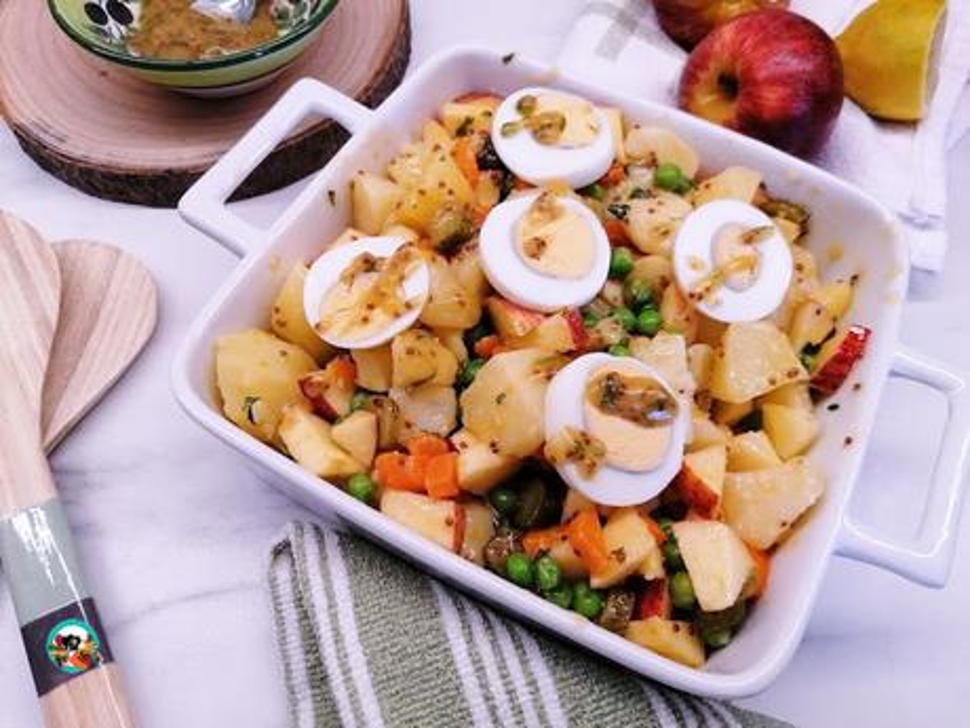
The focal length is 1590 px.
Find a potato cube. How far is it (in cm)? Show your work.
Location: (258, 378)
Edges: (256, 330), (262, 439)
Apparent size = √((262 − 256)² + (439 − 330)²) = 109 px
Physical size ≈ 3.8 cm
Distance from the camera = focal length × physical size / apparent size = 1590 × 3.8 / 109 = 55.4 cm
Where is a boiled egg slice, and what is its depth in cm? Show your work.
Location: (616, 433)
Edges: (576, 359), (656, 494)
Apparent size = √((656 − 576)² + (494 − 359)²) = 157 px
Physical size ≈ 5.1 cm
Distance from the camera = focal length × physical size / apparent size = 1590 × 5.1 / 157 = 51.6 cm
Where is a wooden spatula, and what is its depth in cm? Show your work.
Location: (93, 330)
Edges: (53, 448), (117, 250)
Apparent size = √((117 − 53)² + (448 − 250)²) = 208 px
Physical size ≈ 8.1 cm
Distance from the camera = focal length × physical size / apparent size = 1590 × 8.1 / 208 = 61.9 cm
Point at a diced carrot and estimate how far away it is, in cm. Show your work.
Location: (589, 541)
Edges: (580, 511), (599, 572)
Apparent size = √((599 − 580)² + (572 − 511)²) = 64 px
Physical size ≈ 2.1 cm
Distance from the camera = focal length × physical size / apparent size = 1590 × 2.1 / 64 = 52.2 cm
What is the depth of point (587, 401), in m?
0.515
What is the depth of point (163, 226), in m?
0.664
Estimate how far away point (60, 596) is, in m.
0.534
